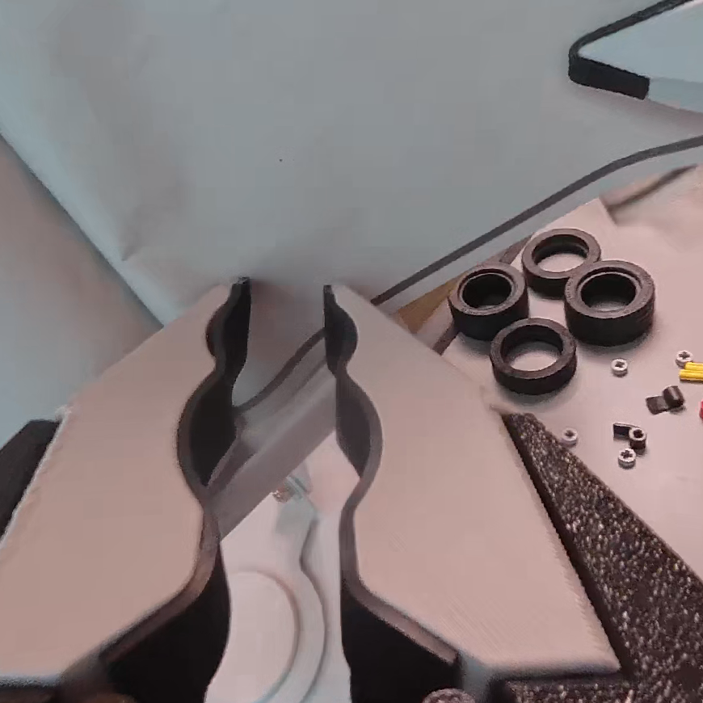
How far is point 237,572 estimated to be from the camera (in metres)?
0.314

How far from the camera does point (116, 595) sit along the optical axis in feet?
0.222

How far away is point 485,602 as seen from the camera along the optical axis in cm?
7.1

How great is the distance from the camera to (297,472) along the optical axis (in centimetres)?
32.1

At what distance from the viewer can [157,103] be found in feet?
0.434

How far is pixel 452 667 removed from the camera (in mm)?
67

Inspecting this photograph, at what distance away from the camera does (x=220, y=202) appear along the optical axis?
0.141m

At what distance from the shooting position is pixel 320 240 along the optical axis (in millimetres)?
147

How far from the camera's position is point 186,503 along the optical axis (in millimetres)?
79
